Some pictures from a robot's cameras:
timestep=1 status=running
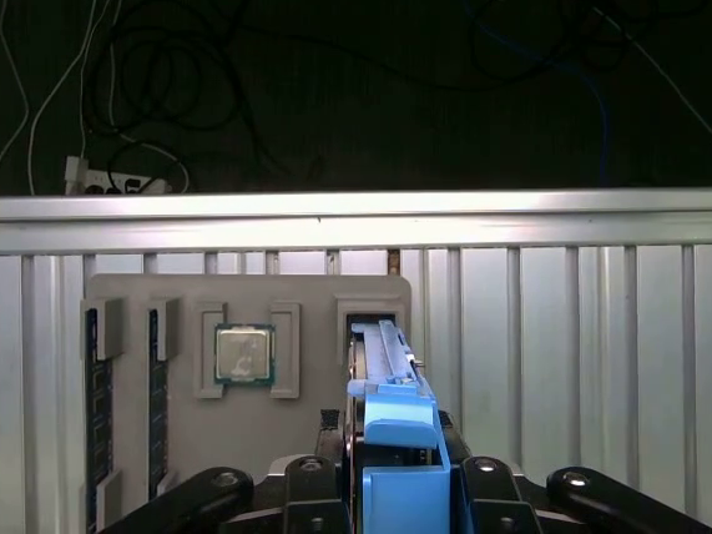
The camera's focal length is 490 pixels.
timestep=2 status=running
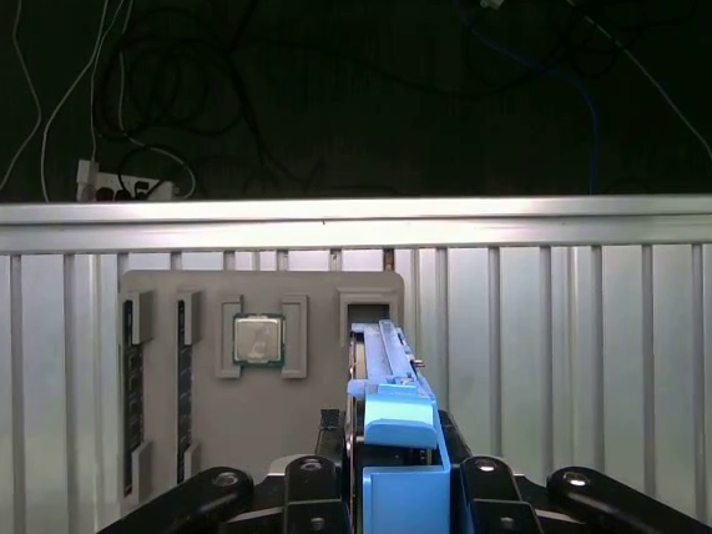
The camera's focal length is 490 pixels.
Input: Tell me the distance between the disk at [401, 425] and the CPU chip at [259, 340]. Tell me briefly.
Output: Best guess: 9.5 inches.
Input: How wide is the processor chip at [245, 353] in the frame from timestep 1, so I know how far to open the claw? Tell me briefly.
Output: 1.4 inches or so.
